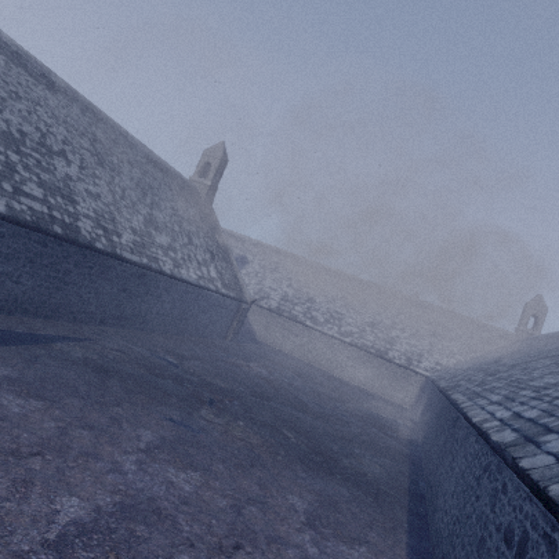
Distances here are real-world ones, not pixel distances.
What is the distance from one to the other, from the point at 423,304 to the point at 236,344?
66.6 ft

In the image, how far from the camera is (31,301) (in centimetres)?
1425

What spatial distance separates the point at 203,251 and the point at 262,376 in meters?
8.72

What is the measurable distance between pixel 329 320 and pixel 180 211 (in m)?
18.2

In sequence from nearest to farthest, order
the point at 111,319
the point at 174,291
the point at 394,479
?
the point at 394,479 < the point at 111,319 < the point at 174,291

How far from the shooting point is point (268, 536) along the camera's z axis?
7.48 m

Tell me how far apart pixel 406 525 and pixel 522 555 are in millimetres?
6449

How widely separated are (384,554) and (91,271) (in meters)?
12.9

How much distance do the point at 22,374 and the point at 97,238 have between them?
24.5 ft

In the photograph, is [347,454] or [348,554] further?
[347,454]

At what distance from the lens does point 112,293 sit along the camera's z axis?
1772 centimetres

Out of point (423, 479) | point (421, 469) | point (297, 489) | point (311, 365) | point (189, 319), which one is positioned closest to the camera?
point (297, 489)

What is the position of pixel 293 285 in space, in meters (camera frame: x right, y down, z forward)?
(1.27, 0.32, 42.43)

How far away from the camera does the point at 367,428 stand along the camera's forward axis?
792 inches

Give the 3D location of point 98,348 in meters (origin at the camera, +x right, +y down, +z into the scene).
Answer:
(-5.84, 2.15, 14.33)

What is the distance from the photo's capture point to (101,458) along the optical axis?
759 cm

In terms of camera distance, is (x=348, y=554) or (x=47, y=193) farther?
(x=47, y=193)

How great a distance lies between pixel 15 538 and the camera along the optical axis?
5079 millimetres

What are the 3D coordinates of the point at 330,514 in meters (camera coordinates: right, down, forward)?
(1.02, 4.71, 9.38)

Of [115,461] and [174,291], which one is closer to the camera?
[115,461]

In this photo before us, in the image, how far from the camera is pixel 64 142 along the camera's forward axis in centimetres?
1696

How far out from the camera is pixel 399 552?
8.99 metres

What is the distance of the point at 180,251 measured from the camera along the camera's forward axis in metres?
23.1
